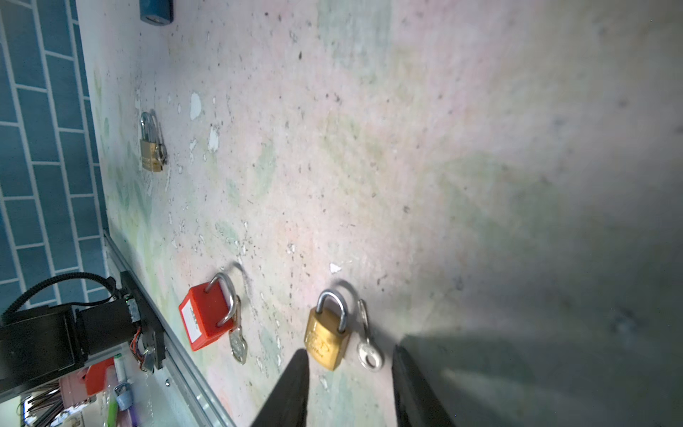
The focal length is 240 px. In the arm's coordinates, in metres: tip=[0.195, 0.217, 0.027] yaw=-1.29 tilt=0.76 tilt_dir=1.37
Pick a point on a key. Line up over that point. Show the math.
Key: at (370, 353)
Going straight down, the gripper lands at: (367, 342)
Error right in the picture ≈ 0.001 m
Error up in the picture ≈ -0.004 m
Picture right, in the arm's axes = (cos(yaw), sin(yaw)) = (cos(-1.29), sin(-1.29)) = (0.277, -0.961)
Picture up, in the arm's axes = (-sin(yaw), cos(yaw)) = (0.961, 0.277)
Move = error right * picture right + error up * picture up = 0.001 * (0.277, -0.961) + (-0.004) * (0.961, 0.277) = (-0.004, -0.002) m
New position = tip + move = (0.195, 0.217) + (-0.004, -0.002) = (0.191, 0.215) m
Length of the move = sqrt((-0.004)^2 + (-0.002)^2) = 0.004 m
Already lined up (within 0.02 m)? 0.004 < 0.02, so yes
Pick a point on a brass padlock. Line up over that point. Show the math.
Brass padlock: at (327, 338)
Going straight down, the gripper lands at: (367, 342)
Error right in the picture ≈ -0.016 m
Error up in the picture ≈ -0.001 m
Picture right, in the arm's axes = (cos(yaw), sin(yaw)) = (cos(-1.29), sin(-1.29)) = (0.277, -0.961)
Picture up, in the arm's axes = (-sin(yaw), cos(yaw)) = (0.961, 0.277)
Move = error right * picture right + error up * picture up = -0.016 * (0.277, -0.961) + (-0.001) * (0.961, 0.277) = (-0.005, 0.015) m
New position = tip + move = (0.195, 0.217) + (-0.005, 0.015) = (0.190, 0.232) m
Length of the move = sqrt((-0.005)^2 + 0.015^2) = 0.016 m
Already lined up (within 0.02 m)? 0.016 < 0.02, so yes
